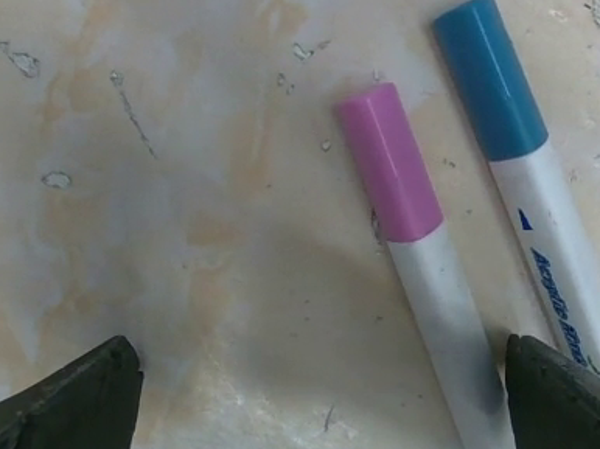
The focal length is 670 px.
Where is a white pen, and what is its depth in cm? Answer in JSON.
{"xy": [473, 38], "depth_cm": 12.4}
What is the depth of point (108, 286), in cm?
14.9
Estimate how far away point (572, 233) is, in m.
0.134
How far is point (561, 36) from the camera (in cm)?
13.2
